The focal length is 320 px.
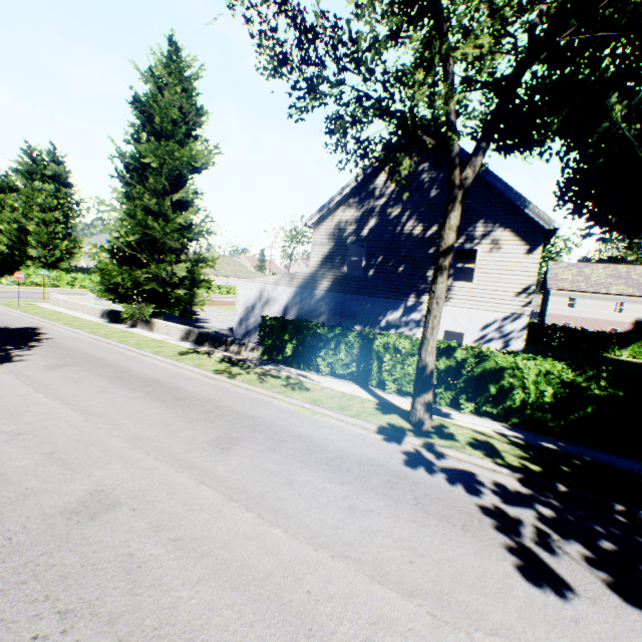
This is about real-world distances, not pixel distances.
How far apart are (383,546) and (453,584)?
39.4 inches

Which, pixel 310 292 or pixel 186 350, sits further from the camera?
pixel 310 292

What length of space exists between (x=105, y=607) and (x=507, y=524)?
19.8 ft

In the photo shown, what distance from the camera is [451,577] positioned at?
175 inches

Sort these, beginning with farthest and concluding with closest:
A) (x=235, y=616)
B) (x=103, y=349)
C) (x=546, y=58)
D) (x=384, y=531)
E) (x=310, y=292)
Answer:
(x=310, y=292) > (x=103, y=349) > (x=546, y=58) > (x=384, y=531) > (x=235, y=616)

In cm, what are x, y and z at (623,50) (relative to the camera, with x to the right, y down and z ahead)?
(1178, -1053, 1251)

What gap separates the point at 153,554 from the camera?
4273mm

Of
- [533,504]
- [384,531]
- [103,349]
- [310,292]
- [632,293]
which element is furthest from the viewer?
[632,293]

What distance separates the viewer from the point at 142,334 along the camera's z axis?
56.9ft

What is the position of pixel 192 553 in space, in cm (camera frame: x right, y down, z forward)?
(-175, 315, 435)

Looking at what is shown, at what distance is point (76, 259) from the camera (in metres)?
65.0

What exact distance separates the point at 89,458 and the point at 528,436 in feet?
36.0

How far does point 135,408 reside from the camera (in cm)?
852

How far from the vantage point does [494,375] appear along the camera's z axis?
33.4 feet

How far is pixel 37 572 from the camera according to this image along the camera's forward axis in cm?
386

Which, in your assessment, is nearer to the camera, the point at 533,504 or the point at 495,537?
the point at 495,537

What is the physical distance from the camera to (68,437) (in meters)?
6.80

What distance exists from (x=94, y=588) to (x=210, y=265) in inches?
705

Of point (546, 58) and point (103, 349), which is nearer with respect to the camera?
point (546, 58)

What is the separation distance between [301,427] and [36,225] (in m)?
55.9

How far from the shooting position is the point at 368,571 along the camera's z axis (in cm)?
438

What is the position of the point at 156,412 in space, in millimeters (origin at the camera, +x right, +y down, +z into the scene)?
(-4307, 2410, 8430)

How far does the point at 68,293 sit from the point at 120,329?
2247 centimetres
